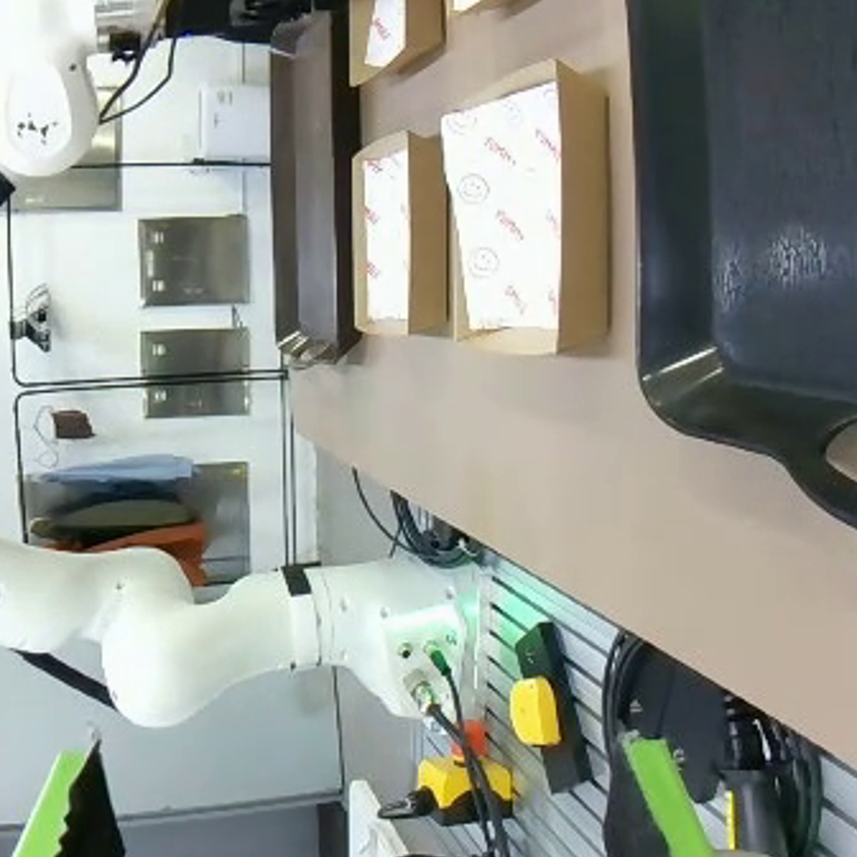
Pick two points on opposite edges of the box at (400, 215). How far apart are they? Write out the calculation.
Actual size ≈ 14.6 cm
Edges: (400, 133), (400, 332)
Apparent size = 332 - 133 = 199 px
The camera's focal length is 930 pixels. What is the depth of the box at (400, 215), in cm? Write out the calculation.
Depth = focal length * actual size / apparent size = 930 * 14.6 / 199 = 68.2 cm
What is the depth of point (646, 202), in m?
0.346
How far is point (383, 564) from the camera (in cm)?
103.5
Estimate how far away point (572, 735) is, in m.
0.773
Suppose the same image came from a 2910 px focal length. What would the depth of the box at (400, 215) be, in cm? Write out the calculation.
Depth = focal length * actual size / apparent size = 2910 * 14.6 / 199 = 213.5 cm
